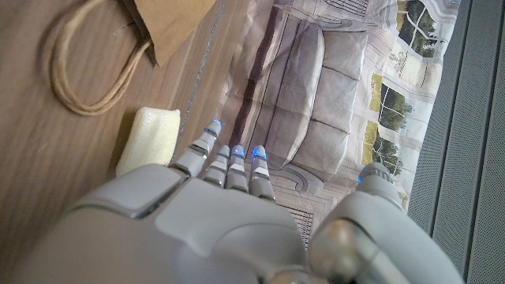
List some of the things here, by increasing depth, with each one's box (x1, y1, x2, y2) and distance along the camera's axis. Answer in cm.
- brown paper bag: [135, 0, 215, 65]; 16.9 cm
- pale yellow sponge: [116, 107, 181, 176]; 19.5 cm
- printed fabric cloth: [216, 0, 459, 210]; 62.8 cm

